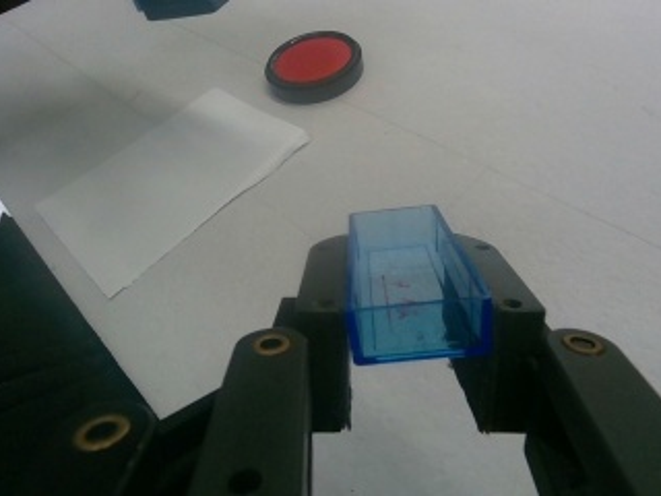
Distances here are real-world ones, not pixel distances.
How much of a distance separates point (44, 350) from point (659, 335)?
0.280m

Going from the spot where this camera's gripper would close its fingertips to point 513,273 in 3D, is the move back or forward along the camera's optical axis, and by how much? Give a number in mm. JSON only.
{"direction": "back", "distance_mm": 28}

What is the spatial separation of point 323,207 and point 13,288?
0.611 feet

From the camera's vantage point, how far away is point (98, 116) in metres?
0.348

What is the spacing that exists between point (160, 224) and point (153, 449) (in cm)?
22.5

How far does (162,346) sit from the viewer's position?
0.717ft

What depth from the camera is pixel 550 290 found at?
7.52 inches

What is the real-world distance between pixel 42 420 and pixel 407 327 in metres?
0.201

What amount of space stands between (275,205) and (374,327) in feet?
0.611

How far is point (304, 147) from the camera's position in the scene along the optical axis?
0.280m

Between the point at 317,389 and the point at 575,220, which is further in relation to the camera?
the point at 575,220

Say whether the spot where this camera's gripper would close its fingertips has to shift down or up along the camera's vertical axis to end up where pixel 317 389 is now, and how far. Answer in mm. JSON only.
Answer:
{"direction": "down", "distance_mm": 18}

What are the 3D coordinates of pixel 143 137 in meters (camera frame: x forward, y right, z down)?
(0.321, -0.130, -0.077)

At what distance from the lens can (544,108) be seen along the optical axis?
25.6 centimetres

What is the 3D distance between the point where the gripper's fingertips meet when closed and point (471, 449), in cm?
9.3

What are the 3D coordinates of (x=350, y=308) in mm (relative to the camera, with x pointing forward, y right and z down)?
(78, 4, 11)

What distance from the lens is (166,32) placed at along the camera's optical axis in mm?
408

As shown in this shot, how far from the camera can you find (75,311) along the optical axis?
246 millimetres

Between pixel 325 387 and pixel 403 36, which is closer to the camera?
pixel 325 387

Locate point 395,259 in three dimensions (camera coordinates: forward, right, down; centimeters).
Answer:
(10.2, 1.5, 0.3)

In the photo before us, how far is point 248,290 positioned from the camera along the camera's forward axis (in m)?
0.226

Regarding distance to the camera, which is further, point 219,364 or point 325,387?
point 219,364

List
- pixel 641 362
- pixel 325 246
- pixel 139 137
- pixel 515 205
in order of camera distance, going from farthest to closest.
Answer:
pixel 139 137
pixel 515 205
pixel 641 362
pixel 325 246

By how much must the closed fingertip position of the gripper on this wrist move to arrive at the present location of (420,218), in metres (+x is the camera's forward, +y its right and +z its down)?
(0.010, 0.009, -0.015)

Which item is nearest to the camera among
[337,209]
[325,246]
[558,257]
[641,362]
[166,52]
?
[325,246]

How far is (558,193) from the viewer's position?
0.220m

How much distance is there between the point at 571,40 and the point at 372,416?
0.273m
